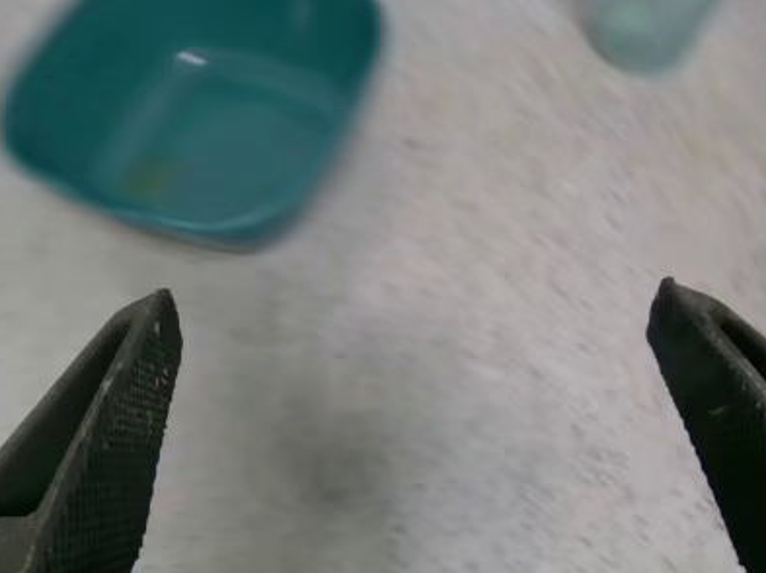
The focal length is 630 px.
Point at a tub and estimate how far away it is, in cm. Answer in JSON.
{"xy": [190, 112], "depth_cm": 46.5}
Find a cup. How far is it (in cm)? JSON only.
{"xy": [651, 24], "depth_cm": 45.3}
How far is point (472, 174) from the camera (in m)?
0.428
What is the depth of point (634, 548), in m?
0.330
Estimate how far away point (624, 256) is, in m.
0.396
